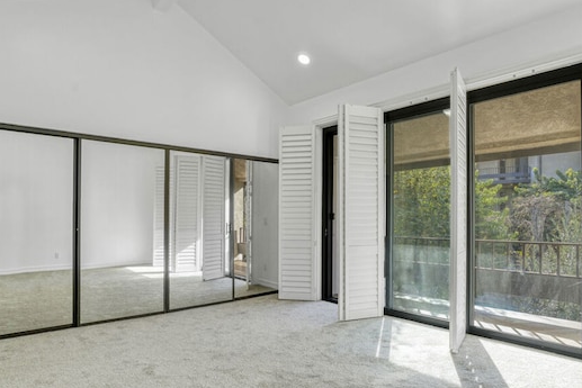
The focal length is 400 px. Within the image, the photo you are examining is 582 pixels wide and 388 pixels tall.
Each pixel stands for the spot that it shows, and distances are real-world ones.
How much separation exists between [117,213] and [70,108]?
3.51 ft

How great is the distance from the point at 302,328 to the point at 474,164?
2.13 m

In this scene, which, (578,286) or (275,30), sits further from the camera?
(275,30)

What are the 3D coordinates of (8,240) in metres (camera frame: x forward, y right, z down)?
(3.50, -2.42, 0.40)

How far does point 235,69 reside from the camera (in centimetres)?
514

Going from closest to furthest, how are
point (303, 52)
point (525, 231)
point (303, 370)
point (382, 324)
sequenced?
1. point (303, 370)
2. point (525, 231)
3. point (382, 324)
4. point (303, 52)

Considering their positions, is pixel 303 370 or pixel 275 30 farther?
pixel 275 30

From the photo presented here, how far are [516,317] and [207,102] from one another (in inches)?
154

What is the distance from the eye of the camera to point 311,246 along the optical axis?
4871mm

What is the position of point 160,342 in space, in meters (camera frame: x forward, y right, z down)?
(3.32, -1.08, 1.23)

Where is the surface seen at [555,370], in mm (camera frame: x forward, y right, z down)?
(2610, 1787, 1194)

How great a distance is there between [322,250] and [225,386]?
2.66 metres

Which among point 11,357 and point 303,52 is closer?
point 11,357

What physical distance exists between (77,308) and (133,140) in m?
1.74

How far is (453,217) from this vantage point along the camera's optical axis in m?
2.97

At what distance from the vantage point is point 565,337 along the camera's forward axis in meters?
2.95

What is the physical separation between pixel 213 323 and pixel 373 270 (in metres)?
1.69

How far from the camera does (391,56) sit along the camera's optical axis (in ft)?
13.1

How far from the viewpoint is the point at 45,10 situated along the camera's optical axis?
378 centimetres

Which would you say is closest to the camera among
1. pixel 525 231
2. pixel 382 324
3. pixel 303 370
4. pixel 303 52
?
pixel 303 370

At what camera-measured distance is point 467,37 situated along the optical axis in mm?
3432

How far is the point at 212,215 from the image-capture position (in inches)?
183

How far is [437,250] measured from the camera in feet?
12.5
